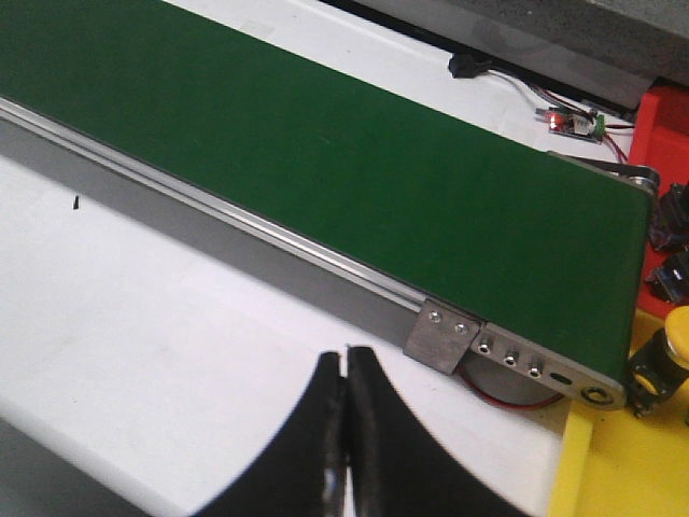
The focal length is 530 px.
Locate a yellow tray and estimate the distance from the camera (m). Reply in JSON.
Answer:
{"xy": [619, 464], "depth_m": 0.318}

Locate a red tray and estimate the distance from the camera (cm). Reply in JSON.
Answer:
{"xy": [662, 123], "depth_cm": 49.3}

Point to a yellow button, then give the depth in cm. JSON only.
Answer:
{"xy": [662, 361], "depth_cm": 30.3}

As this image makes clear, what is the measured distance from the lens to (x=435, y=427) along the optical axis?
32.2cm

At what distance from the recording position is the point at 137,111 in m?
0.352

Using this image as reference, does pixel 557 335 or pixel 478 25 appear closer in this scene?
pixel 557 335

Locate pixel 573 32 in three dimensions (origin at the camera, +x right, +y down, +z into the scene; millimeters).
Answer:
(205, -188, 472)

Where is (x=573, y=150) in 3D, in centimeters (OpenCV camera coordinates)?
(20.9, -8.6, 48.1)

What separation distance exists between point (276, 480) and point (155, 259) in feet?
1.066

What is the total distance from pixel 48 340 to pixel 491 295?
0.874ft

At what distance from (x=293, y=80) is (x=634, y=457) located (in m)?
0.332

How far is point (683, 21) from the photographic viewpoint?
1.457 feet

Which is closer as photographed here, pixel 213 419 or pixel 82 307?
pixel 213 419

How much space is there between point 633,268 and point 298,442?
30.3cm

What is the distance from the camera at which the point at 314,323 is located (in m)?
0.354

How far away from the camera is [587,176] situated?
0.360 m

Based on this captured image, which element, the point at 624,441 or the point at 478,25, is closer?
the point at 624,441

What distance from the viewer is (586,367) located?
27.7 cm

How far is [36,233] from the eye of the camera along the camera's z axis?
0.371 m

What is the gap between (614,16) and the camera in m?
0.445
